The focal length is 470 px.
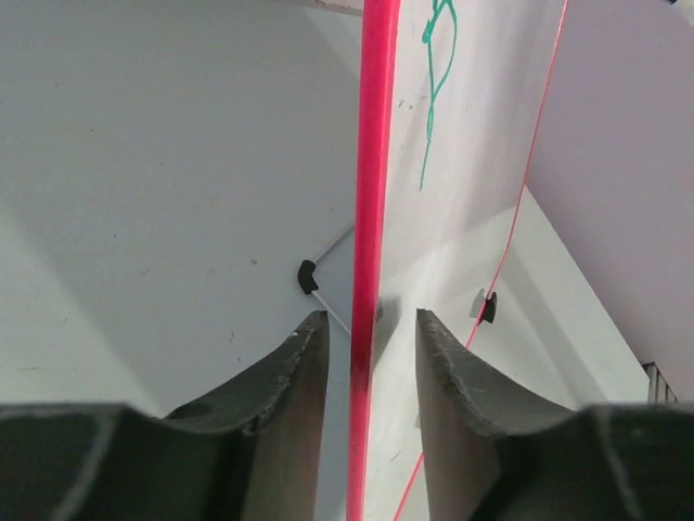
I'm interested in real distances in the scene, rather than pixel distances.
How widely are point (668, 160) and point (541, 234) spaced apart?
0.709ft

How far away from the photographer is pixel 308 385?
10.5cm

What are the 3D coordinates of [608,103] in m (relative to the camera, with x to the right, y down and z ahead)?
(0.404, -0.242, 0.690)

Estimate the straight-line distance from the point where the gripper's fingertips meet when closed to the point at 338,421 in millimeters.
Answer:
184

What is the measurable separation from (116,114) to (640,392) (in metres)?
0.772

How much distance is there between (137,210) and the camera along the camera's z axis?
0.944 feet

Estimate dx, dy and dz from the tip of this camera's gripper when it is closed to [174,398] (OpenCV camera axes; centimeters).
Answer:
(-9.9, 5.4, 10.2)

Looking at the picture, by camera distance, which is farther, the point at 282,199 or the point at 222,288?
the point at 282,199

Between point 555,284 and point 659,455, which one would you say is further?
point 555,284

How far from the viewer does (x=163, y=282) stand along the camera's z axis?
0.908 feet

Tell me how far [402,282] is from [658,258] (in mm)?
751

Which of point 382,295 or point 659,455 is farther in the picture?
point 382,295

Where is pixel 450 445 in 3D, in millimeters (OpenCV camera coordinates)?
(18, 32, 79)

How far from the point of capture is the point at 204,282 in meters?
0.294

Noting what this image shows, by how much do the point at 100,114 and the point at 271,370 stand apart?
10.81 inches

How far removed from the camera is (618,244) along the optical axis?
74.6cm

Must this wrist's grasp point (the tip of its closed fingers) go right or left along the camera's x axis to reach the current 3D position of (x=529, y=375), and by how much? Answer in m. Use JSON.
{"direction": "right", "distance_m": 0.194}

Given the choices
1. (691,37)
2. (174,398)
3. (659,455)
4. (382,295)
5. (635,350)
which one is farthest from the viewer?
(635,350)

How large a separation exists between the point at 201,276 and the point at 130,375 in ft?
0.240

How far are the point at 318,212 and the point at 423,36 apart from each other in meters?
0.283

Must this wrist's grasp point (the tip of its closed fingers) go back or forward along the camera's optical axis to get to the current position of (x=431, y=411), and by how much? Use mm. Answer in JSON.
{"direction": "back", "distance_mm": 43}

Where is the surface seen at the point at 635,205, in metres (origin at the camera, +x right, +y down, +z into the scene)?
(0.462, -0.087, 0.714)

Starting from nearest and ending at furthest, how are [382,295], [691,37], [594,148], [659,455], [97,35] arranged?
[659,455], [382,295], [97,35], [691,37], [594,148]

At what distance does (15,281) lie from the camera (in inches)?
9.09

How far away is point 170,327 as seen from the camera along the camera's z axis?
0.268 meters

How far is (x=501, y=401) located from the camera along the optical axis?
0.074 metres

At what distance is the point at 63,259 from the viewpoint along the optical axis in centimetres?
24.9
